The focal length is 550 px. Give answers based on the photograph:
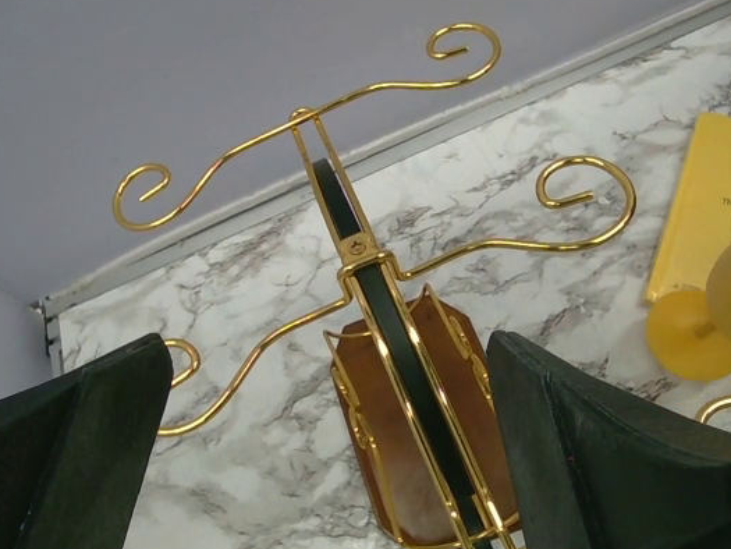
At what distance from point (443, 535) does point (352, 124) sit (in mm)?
417

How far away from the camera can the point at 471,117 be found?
0.621 m

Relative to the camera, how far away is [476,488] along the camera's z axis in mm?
216

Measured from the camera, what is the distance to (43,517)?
87mm

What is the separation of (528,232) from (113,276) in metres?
0.468

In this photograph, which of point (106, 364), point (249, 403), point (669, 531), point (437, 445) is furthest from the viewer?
point (249, 403)

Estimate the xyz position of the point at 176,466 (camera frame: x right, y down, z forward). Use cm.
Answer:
(-18.1, 18.3, 51.6)

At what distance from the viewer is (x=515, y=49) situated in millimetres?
594

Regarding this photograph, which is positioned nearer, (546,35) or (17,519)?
(17,519)

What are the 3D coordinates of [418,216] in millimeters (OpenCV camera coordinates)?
(56, -61, 578)

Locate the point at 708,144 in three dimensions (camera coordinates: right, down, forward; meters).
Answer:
(0.331, -0.126, 0.530)

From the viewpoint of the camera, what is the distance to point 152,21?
43.1cm

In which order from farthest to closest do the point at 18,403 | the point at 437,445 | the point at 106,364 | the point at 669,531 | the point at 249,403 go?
the point at 249,403
the point at 437,445
the point at 106,364
the point at 18,403
the point at 669,531

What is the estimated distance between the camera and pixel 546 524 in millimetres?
109

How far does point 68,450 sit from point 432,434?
0.156 meters

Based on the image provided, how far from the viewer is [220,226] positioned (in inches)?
24.73

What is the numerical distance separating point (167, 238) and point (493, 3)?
1.424ft

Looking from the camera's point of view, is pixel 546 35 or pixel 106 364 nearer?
pixel 106 364

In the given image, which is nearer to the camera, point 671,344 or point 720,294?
point 720,294

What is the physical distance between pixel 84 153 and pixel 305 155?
307mm

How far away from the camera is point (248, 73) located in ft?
1.646

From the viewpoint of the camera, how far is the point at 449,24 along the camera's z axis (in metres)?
0.537

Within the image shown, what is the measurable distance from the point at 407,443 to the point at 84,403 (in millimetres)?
397
